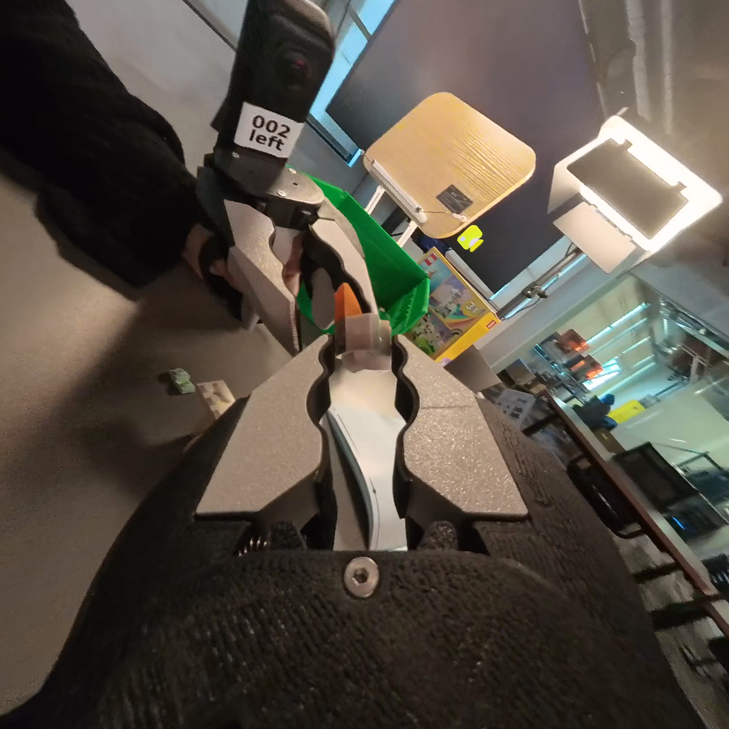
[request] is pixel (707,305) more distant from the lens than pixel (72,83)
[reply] yes
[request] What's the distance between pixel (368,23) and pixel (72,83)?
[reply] 2.96 meters
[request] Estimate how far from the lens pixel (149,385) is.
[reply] 0.17 meters
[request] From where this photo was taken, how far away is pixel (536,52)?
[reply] 1.30 meters
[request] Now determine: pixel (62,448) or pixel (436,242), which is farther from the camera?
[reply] pixel (436,242)
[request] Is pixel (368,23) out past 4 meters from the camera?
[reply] no
